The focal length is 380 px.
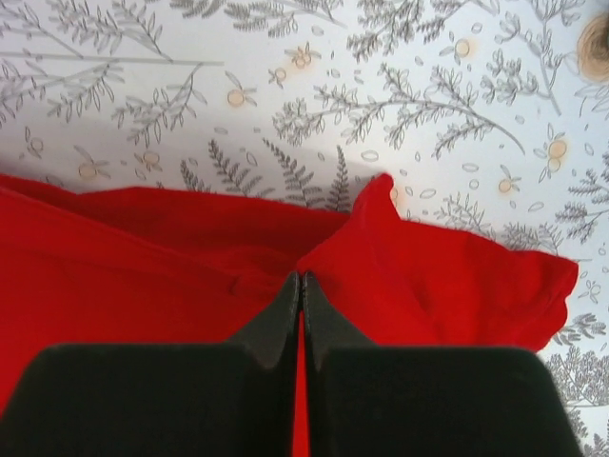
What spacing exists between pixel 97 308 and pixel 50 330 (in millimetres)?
27

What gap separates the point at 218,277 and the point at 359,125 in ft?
0.39

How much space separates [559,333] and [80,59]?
355mm

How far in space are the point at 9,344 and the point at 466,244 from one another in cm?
27.3

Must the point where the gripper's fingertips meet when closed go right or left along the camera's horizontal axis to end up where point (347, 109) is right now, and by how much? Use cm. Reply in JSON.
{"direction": "right", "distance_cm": 2.6}

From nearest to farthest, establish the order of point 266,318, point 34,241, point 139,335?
point 266,318 < point 34,241 < point 139,335

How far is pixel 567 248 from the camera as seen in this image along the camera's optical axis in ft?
0.86

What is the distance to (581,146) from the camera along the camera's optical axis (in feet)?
0.80

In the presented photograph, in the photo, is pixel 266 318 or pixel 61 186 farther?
pixel 61 186

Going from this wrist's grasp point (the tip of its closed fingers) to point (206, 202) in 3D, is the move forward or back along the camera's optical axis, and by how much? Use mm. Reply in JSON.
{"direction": "forward", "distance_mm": 59}

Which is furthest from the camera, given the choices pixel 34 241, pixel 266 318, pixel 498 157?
pixel 498 157

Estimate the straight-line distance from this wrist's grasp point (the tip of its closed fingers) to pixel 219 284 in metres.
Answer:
0.08

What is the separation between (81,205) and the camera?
0.20 meters

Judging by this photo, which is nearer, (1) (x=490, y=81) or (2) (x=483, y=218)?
(1) (x=490, y=81)

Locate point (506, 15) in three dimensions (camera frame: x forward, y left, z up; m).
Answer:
(0.216, -0.118, 0.127)

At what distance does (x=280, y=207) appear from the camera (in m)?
0.21

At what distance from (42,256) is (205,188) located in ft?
0.30

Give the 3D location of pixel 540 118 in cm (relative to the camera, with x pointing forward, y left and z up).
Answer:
(23.5, -14.9, 7.2)

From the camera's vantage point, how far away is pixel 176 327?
213 mm

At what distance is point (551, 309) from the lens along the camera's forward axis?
0.24 metres

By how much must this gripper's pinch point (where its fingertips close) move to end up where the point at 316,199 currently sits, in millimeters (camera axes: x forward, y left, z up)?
(73, -8, 39)

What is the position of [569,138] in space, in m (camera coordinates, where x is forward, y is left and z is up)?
(0.241, -0.173, 0.061)

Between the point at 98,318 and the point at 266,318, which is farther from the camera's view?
the point at 98,318

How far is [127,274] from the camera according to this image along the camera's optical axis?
0.674 feet

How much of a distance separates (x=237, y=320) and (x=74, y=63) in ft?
0.52

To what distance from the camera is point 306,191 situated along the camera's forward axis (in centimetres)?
22.0

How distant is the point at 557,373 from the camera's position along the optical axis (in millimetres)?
286
